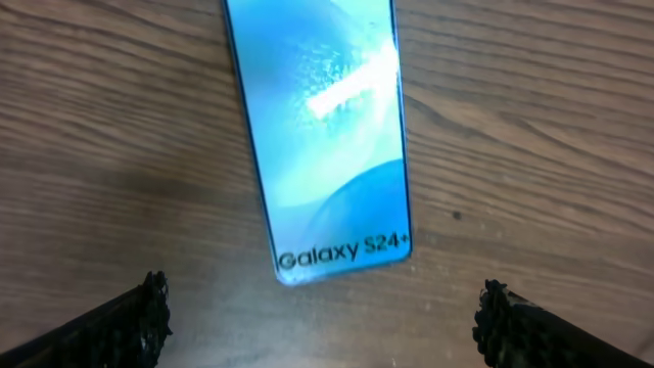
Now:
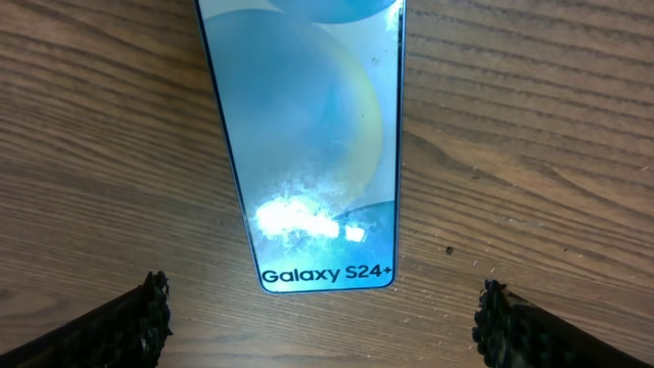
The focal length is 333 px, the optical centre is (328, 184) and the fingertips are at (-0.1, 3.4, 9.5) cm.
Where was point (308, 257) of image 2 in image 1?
[325, 232]
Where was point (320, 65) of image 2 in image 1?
[325, 30]
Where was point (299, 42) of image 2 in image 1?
[308, 10]
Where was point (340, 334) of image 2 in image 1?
[362, 336]
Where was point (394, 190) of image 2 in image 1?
[402, 147]
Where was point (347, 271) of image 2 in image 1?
[366, 244]
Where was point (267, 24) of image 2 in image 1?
out of view
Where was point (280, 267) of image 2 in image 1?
[297, 248]
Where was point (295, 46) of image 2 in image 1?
[305, 14]
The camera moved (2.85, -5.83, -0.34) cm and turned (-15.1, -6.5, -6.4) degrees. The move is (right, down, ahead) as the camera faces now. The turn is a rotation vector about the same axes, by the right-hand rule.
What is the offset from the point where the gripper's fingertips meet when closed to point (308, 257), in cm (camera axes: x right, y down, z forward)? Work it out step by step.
Same point in image 1: (325, 232)
Lens distortion: small
Corrected for the turn = (325, 232) rotated by (15.1, 6.5, 6.4) degrees = (363, 145)
Shift in y = 145 − 257 = -112 px
Pixels from centre = 145 − 184 = -39 px
Depth = (focal length × move down − pixels from centre × move ahead) / shift = (333 × (-5.83) − (-39) × (-0.34)) / (-112) = (-1941.39 − 13.26) / (-112) = -1954.65 / (-112) = 17.5 cm
Right of the camera = (x − centre x) × depth / focal length = (308 − 328) × 17.5 / 333 = -1.1 cm
Down from the camera = (y − centre y) × depth / focal length = (257 − 184) × 17.5 / 333 = 3.8 cm
From the fingertips = (right, down, depth) − fingertips = (-1.1, 3.8, 17.5) − (-0.1, 3.4, 9.5) = (-1.0, 0.4, 8.0) cm
Between the fingers? no
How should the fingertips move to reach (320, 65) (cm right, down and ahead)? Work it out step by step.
Same point in image 1: (325, 30)
Lens distortion: small
Corrected for the turn = (325, 30) rotated by (15.1, 6.5, 6.4) degrees = (392, -94)
Shift in y = -94 − 65 = -159 px
Pixels from centre = -94 − 184 = -278 px
Depth = (focal length × move down − pixels from centre × move ahead) / shift = (333 × (-5.83) − (-278) × (-0.34)) / (-159) = (-1941.39 − 94.52) / (-159) = -2035.91 / (-159) = 12.8 cm
Right of the camera = (x − centre x) × depth / focal length = (320 − 328) × 12.8 / 333 = -0.3 cm
Down from the camera = (y − centre y) × depth / focal length = (65 − 184) × 12.8 / 333 = -4.6 cm
From the fingertips = (right, down, depth) − fingertips = (-0.3, -4.6, 12.8) − (-0.1, 3.4, 9.5) = (-0.2, -8.0, 3.3) cm
Between the fingers? no
